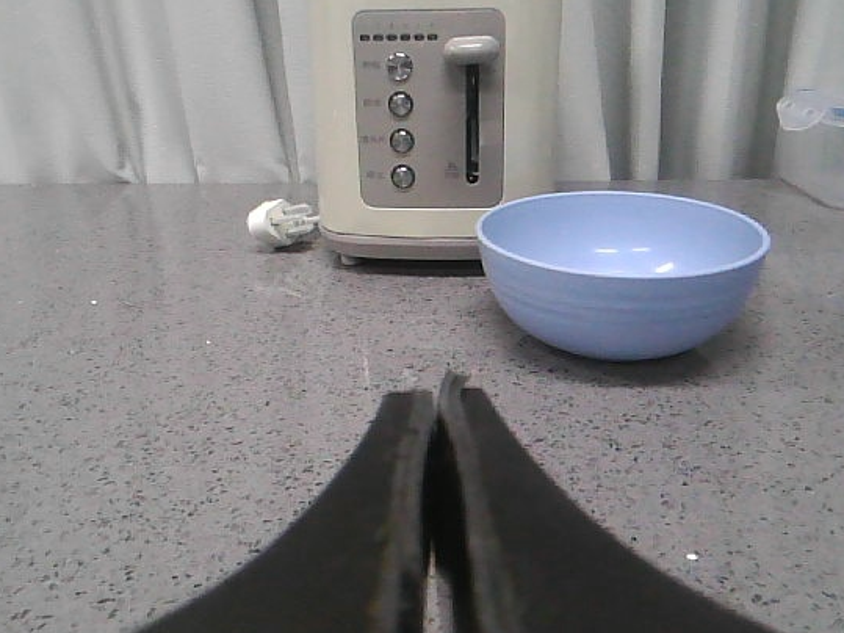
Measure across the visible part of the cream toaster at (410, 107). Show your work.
True size ≈ 13.7 cm
Edges: (315, 109), (556, 106)
Apparent size = √((556 - 315)² + (109 - 106)²) = 241 px
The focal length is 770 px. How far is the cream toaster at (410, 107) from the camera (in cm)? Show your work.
Distance = focal length × true size / apparent size = 770 × 13.7 / 241 = 43.8 cm
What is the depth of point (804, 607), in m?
0.21
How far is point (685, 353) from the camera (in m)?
0.36
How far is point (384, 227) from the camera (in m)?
0.45
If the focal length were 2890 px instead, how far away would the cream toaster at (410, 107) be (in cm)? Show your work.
Distance = focal length × true size / apparent size = 2890 × 13.7 / 241 = 164.3 cm
